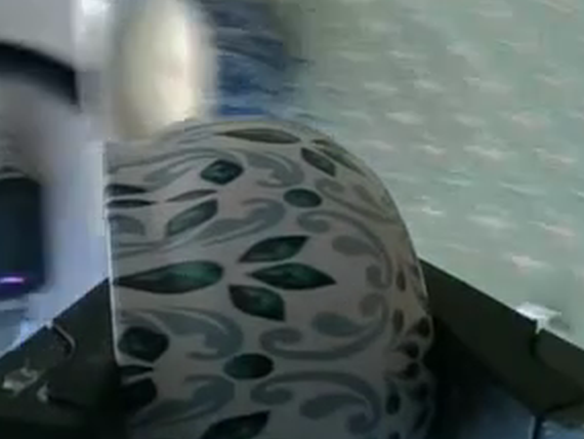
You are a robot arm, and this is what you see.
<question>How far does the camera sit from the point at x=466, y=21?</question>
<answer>approximately 15.9 cm</answer>
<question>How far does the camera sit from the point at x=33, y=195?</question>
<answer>approximately 244.1 cm</answer>
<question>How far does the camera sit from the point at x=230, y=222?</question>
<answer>approximately 7.2 cm</answer>
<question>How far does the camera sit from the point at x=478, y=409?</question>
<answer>approximately 7.3 cm</answer>
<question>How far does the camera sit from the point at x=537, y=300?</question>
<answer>approximately 15.9 cm</answer>
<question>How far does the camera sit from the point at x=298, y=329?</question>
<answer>approximately 7.0 cm</answer>
